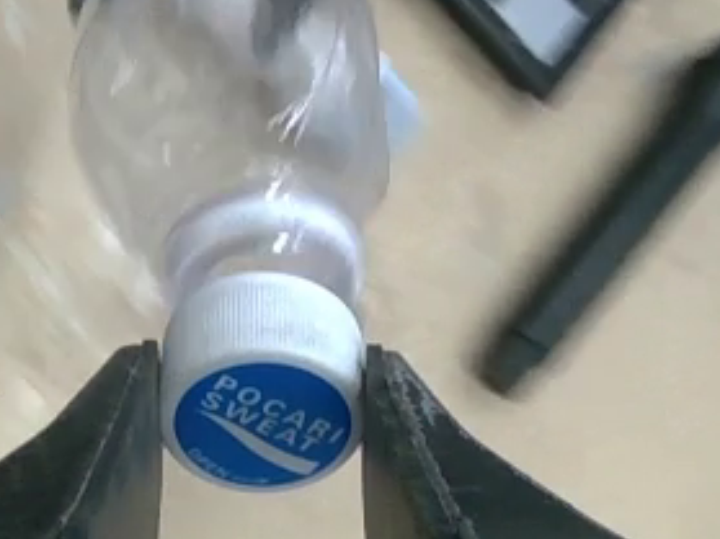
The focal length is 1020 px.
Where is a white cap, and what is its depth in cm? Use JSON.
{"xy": [261, 349], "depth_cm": 13.5}
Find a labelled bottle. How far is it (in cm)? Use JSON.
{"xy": [228, 104], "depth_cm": 16.7}
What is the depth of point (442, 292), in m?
0.461
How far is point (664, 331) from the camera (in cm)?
51.0
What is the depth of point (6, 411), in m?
0.377
